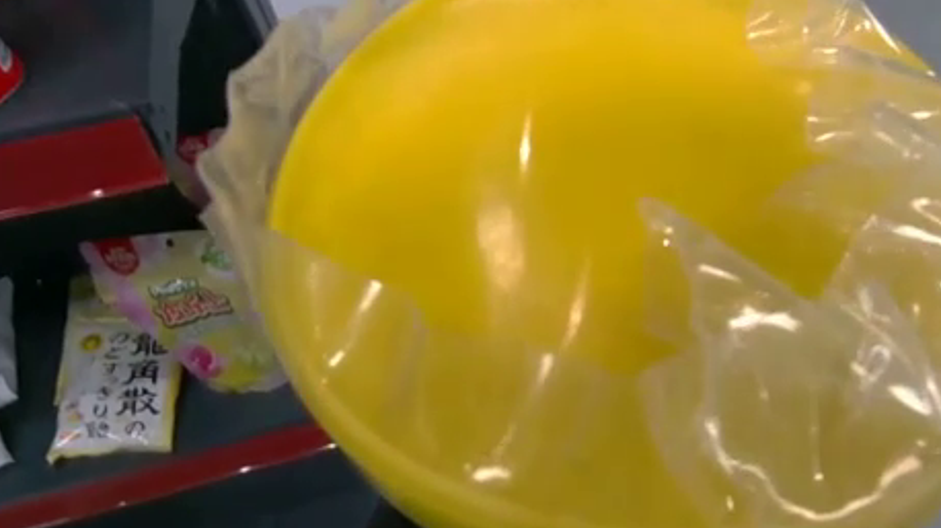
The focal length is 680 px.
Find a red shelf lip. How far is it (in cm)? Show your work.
Position in the image: (23, 177)
Endpoints: (21, 139), (36, 212)
Apparent size = √((36 − 21)² + (212 − 139)²) = 75 px
Physical size ≈ 4.3 cm
Distance = focal length × physical size ÷ apparent size = 680 × 4.3 ÷ 75 = 39.0 cm
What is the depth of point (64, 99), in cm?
39.8
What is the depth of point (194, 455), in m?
0.747
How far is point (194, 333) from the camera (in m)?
0.700
